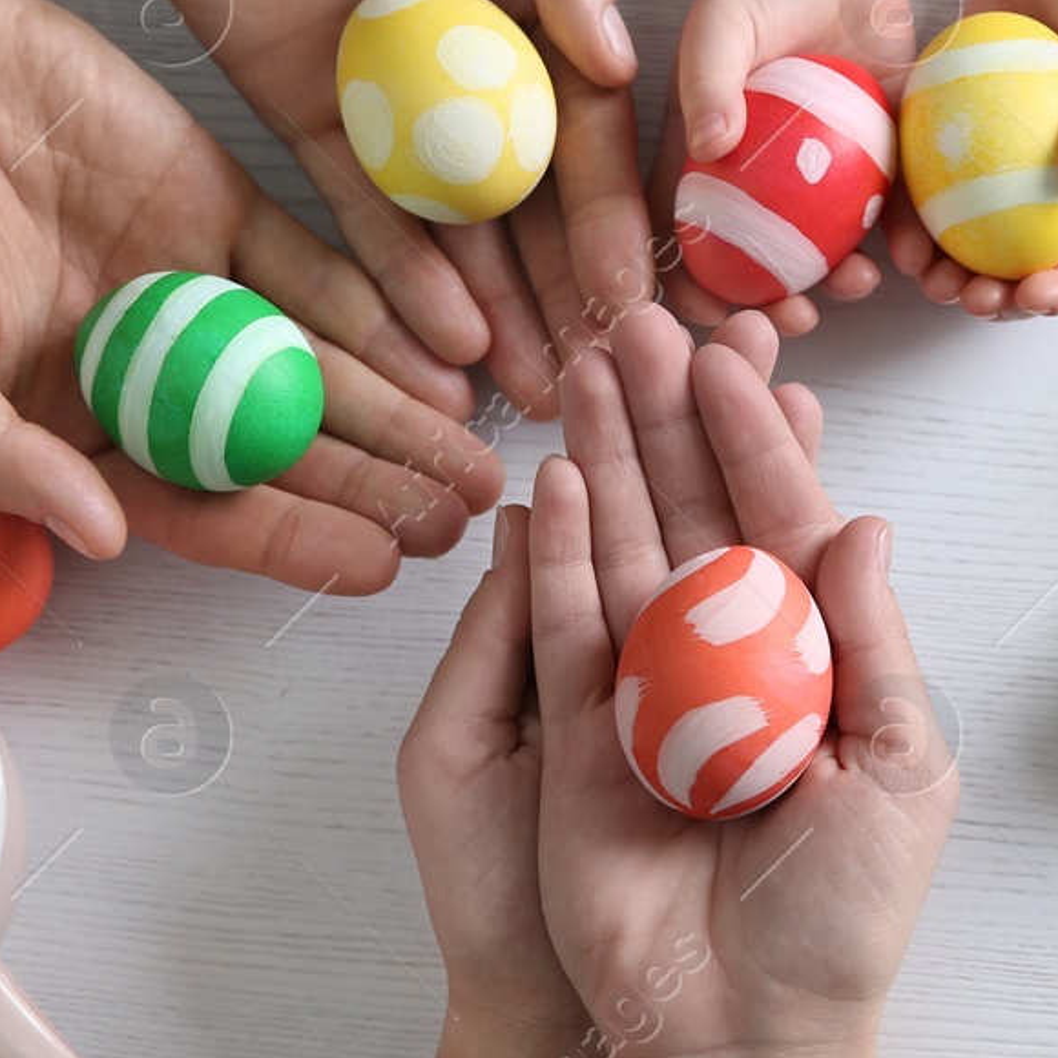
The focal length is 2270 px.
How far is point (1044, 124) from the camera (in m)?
0.50
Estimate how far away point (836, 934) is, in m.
0.45
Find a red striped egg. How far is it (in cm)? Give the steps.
Pixel: (725, 683)
Opposite edges: (695, 814), (754, 549)
Size in the image = √((754 - 695)² + (814 - 549)²) = 271 px
Physical size ≈ 5.4 cm
Depth = focal length × physical size / size in the image = 2270 × 5.4 / 271 = 45.2 cm
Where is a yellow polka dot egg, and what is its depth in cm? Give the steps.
Pixel: (996, 146)
Opposite edges: (982, 15), (1013, 278)
Size in the image = √((1013 - 982)² + (278 - 15)²) = 265 px
Physical size ≈ 5.8 cm
Depth = focal length × physical size / size in the image = 2270 × 5.8 / 265 = 49.7 cm
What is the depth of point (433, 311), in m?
0.53
